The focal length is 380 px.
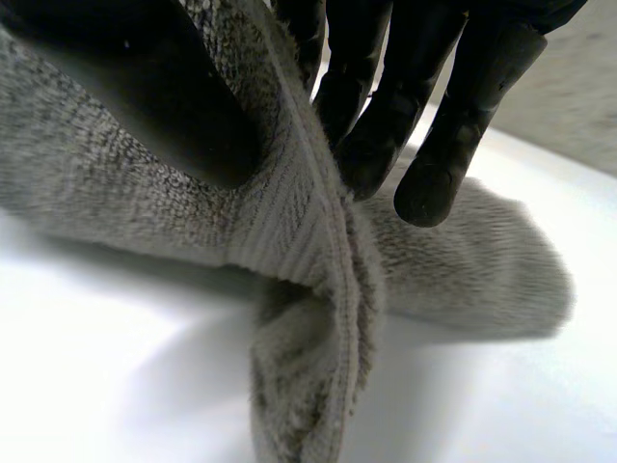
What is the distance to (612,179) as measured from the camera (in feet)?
1.793

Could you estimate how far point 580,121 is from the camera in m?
0.579

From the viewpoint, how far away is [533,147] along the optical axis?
598 millimetres

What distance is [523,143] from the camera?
60.7 centimetres

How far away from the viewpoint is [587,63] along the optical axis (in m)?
0.556

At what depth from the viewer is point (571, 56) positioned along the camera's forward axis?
1.855ft

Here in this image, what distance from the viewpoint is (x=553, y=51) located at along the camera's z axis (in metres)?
0.578
